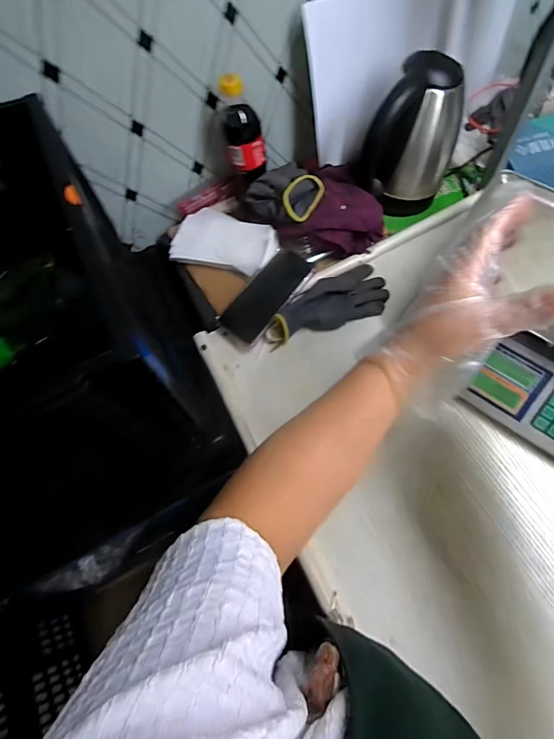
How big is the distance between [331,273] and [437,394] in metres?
0.366

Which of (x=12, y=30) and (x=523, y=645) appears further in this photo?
(x=523, y=645)

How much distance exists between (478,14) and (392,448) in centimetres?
74.0

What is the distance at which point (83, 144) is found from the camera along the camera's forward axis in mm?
534

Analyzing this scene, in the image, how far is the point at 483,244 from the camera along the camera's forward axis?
25.5cm

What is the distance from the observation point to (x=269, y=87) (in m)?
0.555

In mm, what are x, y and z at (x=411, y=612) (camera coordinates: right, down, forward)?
(159, 265, 483)

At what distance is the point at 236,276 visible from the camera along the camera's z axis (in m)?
0.647

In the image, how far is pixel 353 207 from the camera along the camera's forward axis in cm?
58.0

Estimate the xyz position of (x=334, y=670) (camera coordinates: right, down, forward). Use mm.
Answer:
(34, 155, 238)

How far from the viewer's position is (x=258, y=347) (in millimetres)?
616

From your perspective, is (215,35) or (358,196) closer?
(215,35)

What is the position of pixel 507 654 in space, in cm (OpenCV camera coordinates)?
(25.8, 30.5, 46.2)

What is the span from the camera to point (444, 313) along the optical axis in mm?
259

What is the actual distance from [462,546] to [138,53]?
0.725 meters

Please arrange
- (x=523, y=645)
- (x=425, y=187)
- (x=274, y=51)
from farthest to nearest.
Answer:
(x=425, y=187)
(x=274, y=51)
(x=523, y=645)

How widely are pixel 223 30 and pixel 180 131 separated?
152 mm

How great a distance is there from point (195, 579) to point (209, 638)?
3.9cm

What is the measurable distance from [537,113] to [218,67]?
66.6 cm

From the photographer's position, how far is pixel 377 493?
0.508 meters

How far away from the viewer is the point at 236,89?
48.2 centimetres

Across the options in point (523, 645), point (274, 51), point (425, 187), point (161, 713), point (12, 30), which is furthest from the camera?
point (425, 187)
